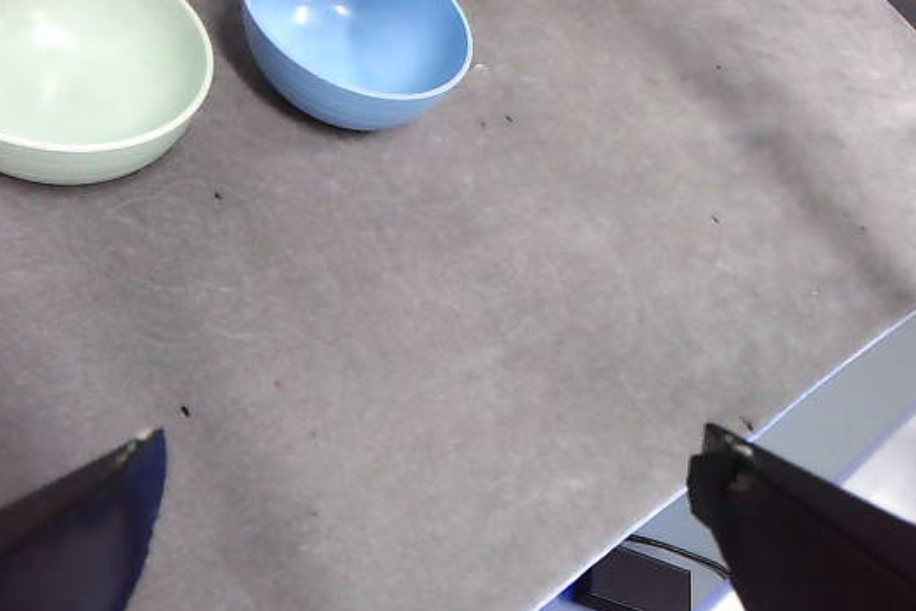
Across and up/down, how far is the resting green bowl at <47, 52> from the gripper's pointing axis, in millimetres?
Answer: left: 196 / up: 47
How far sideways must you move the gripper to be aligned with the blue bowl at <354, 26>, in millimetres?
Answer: left: 50
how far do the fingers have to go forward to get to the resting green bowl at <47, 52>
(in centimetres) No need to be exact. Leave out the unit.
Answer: 31
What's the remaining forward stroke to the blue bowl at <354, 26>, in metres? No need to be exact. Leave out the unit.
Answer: 0.41
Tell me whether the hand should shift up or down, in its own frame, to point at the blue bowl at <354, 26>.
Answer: up
